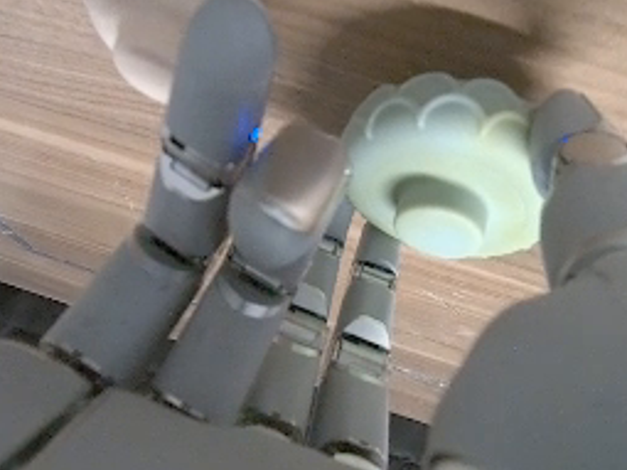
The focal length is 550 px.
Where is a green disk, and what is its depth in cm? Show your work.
Location: (438, 171)
Edge pixels: (445, 75), (445, 259)
Span in pixels = 259 - 75 = 184 px
Actual span ~ 4.2 cm
Depth = focal length * actual span / span in pixels = 550 * 4.2 / 184 = 12.6 cm
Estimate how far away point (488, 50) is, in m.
0.144
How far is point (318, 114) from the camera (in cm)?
19.2
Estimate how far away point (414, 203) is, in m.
0.134
